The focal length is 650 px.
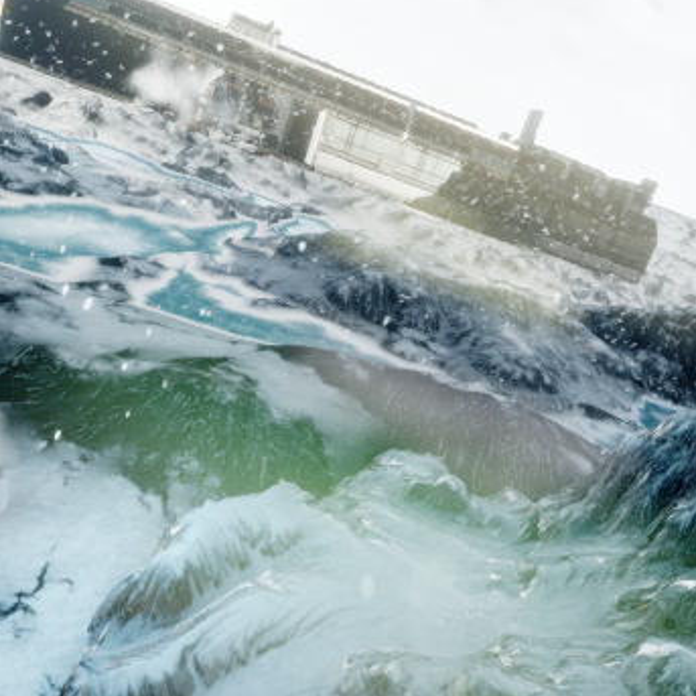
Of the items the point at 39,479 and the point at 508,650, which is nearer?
the point at 508,650

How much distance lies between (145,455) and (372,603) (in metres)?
3.59

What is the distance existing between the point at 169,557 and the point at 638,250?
104 feet

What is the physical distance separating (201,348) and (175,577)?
18.9 feet

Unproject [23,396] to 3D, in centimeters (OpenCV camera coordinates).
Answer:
(-399, 59, 902)

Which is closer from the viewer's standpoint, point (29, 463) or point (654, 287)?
point (29, 463)

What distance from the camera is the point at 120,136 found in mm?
26722

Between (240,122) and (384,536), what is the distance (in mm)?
34873

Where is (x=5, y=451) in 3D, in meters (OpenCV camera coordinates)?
(-3.78, 1.15, 8.14)

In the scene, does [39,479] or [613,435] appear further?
[613,435]

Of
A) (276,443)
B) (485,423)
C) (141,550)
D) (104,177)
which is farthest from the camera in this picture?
(104,177)

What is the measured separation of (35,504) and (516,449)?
6.58 metres

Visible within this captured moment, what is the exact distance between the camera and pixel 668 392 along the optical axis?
18888 millimetres

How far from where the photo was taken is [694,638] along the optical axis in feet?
15.4

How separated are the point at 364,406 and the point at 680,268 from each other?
37491 millimetres

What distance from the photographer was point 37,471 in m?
7.89

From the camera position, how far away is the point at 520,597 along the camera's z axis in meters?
5.97

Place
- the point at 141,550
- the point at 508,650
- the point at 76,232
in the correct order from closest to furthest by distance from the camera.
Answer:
the point at 508,650
the point at 141,550
the point at 76,232

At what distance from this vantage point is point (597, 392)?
1675 cm

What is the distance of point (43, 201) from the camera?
1727cm

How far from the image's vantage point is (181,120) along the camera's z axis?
31.0 m

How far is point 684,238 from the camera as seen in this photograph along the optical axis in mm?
50657

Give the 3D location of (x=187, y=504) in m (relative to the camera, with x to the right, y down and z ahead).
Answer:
(-1.75, 1.77, 7.87)
